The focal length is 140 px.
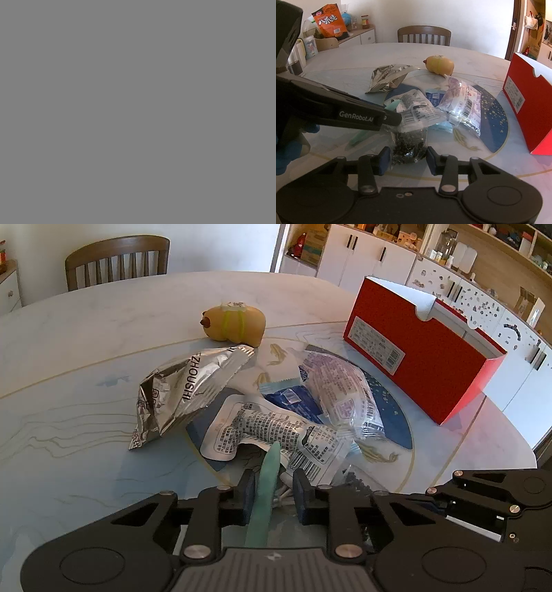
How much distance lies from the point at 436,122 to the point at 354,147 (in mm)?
121

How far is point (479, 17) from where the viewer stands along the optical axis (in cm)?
88.5

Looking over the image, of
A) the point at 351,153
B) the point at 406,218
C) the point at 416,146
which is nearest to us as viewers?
the point at 406,218

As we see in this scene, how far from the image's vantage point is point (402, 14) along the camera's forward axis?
97.5cm

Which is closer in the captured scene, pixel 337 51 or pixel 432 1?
pixel 337 51

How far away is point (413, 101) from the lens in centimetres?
21.7

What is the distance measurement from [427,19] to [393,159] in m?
1.215

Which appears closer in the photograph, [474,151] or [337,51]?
[474,151]

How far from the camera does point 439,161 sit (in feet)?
0.327

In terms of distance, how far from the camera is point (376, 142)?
0.183m

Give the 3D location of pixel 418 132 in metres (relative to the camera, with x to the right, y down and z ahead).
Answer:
(0.005, 0.022, 0.147)

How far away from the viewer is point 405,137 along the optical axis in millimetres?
143

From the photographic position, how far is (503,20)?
2.730 feet

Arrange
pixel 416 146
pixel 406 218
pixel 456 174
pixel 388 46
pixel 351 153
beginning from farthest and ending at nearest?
pixel 388 46 → pixel 351 153 → pixel 416 146 → pixel 456 174 → pixel 406 218

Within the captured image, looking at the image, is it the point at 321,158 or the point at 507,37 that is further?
the point at 507,37

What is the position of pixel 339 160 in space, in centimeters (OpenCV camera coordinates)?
(-5.0, 3.2, 7.8)

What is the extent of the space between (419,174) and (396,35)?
125.3cm

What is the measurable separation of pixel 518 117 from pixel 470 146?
0.473 feet

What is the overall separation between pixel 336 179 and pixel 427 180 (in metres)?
0.115

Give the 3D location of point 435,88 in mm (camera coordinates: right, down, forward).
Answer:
(47, -52, 292)

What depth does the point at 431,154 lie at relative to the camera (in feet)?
0.384

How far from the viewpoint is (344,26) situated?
61.7cm

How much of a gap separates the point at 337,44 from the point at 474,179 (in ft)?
2.771
